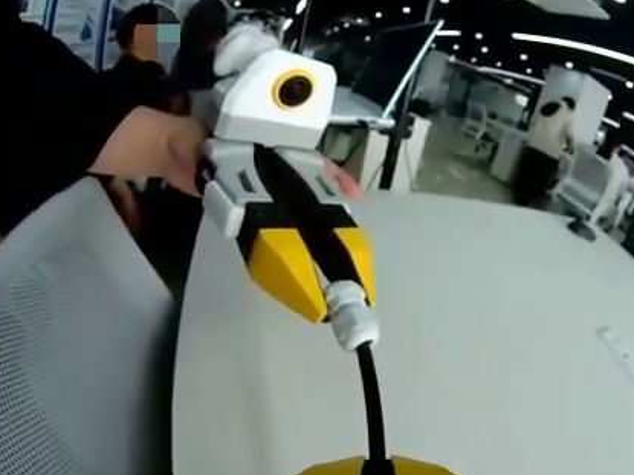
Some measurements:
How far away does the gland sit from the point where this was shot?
Looking through the camera, the gland is about 13.4 centimetres away.
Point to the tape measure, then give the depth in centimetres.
I can't spot any tape measure.
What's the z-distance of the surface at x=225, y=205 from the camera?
The camera's distance to the surface at x=225, y=205 comes out to 16.8 centimetres.
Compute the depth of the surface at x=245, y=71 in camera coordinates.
In camera coordinates, the surface at x=245, y=71 has a depth of 18.8 centimetres.
